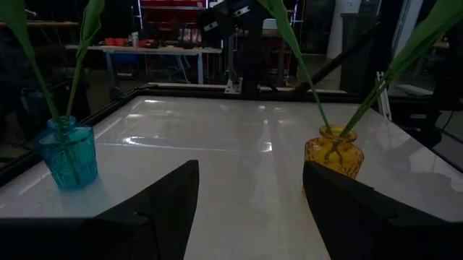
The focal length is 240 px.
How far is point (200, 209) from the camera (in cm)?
31.0
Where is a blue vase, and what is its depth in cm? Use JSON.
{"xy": [66, 141], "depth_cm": 31.1}
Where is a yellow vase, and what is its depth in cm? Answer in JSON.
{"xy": [331, 151], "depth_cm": 28.7}
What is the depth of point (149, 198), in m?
0.069
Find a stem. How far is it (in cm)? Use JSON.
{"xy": [327, 125], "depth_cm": 31.0}
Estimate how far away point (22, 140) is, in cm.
225.0
